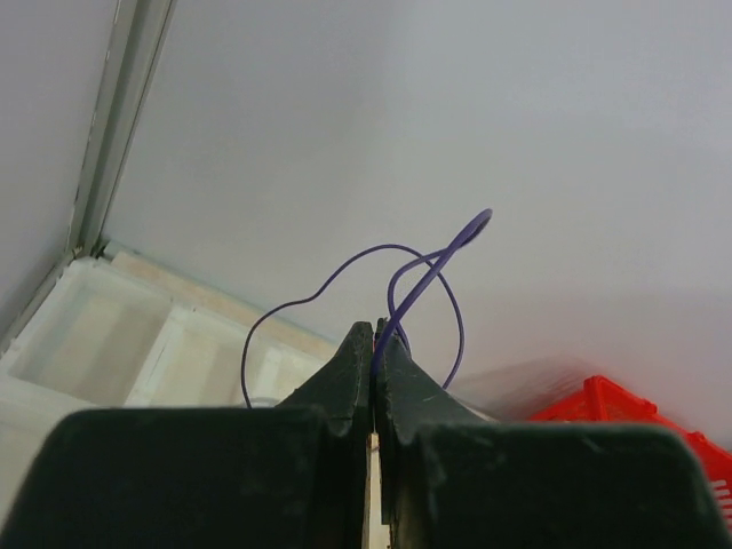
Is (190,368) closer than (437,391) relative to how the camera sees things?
No

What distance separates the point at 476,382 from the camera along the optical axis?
0.792 metres

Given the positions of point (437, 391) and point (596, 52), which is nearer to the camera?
point (437, 391)

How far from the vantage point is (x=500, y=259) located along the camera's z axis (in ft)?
1.796

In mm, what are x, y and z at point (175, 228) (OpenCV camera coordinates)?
(-250, -60, 566)

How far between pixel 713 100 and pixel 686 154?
0.178ft

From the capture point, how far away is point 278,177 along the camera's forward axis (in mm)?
488

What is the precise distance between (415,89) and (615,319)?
1.426 ft

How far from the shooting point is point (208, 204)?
52.8 cm

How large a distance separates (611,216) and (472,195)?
6.02 inches

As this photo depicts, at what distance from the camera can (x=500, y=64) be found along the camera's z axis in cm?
37.1

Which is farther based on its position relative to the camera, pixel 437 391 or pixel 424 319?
pixel 424 319

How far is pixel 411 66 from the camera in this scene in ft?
1.249

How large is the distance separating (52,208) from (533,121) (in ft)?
1.541

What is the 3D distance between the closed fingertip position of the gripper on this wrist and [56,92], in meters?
0.321

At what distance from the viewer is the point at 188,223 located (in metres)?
0.558

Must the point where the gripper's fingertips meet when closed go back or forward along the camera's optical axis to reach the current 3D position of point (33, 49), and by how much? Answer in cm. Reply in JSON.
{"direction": "forward", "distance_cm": 11.2}

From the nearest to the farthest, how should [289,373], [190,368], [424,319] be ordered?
1. [190,368]
2. [289,373]
3. [424,319]

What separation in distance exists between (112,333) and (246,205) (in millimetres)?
223

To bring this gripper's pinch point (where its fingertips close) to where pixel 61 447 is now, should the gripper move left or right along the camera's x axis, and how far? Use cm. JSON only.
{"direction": "left", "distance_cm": 2.4}

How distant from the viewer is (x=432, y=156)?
44.6 centimetres

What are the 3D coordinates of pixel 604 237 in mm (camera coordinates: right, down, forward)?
(264, -43, 503)

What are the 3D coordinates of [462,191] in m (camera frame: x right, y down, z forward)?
(0.097, -0.089, 0.476)

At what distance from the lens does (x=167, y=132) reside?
457 millimetres

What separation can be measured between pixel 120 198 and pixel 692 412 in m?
0.977

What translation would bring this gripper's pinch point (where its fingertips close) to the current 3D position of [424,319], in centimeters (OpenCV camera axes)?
(7.7, 4.7, 51.3)

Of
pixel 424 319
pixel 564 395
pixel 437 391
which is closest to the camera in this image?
pixel 437 391
